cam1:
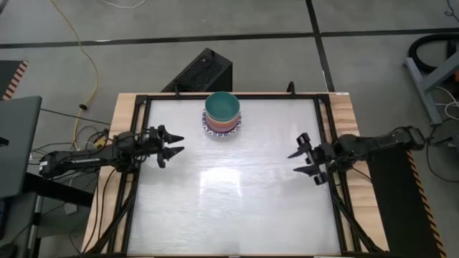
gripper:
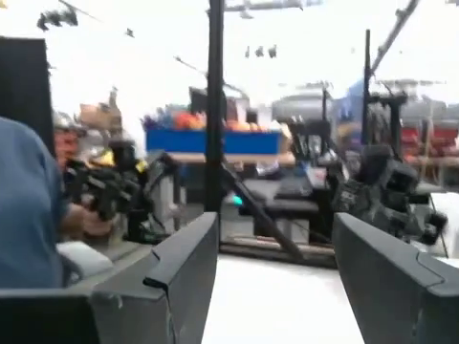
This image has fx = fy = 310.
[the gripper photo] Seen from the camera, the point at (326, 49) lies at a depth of 3.00 m.
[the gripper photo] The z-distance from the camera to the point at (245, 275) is 0.72 m.
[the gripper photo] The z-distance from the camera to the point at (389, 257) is 0.07 m.
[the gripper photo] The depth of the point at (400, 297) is 0.07 m.
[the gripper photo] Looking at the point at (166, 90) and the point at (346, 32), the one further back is the point at (166, 90).
